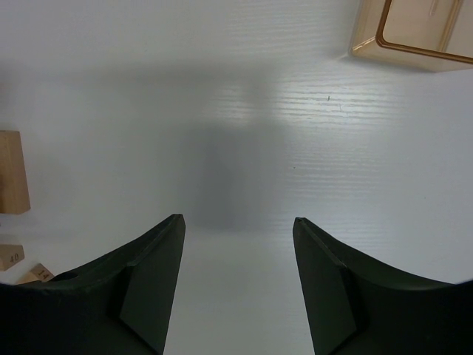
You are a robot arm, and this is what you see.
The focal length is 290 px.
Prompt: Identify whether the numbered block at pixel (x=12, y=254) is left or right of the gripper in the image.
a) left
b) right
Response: a) left

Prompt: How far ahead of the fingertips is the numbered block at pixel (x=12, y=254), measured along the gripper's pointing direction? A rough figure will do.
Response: 2 in

